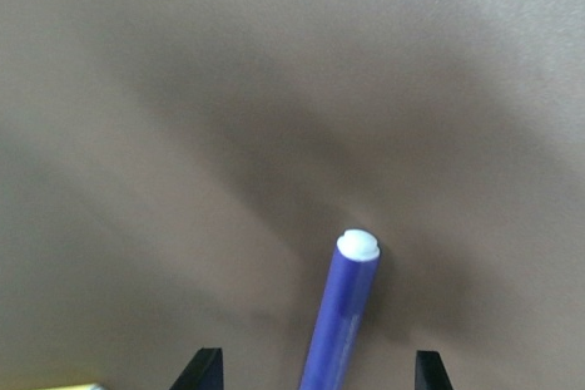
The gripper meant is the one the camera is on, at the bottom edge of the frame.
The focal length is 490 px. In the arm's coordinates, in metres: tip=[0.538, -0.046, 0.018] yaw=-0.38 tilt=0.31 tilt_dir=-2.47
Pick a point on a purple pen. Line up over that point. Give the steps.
Purple pen: pixel (357, 252)
Where the gripper would land: (326, 346)
Error right in the image ≈ 0.012 m
Error up in the image ≈ 0.038 m
Image right, in the arm's axes = (cos(yaw), sin(yaw)) = (cos(-0.38), sin(-0.38)) = (0.929, -0.371)
Image up, in the arm's axes = (-sin(yaw), cos(yaw)) = (0.371, 0.929)
Move = error right × image right + error up × image up = 0.012 × (0.929, -0.371) + 0.038 × (0.371, 0.929) = (0.025, 0.031) m
Target = tip + move = (0.538, -0.046) + (0.025, 0.031) = (0.563, -0.015) m
Length of the move = √(0.025² + 0.031²) = 0.040 m
Lined up already (within 0.02 m)? 0.040 ≥ 0.02, so no
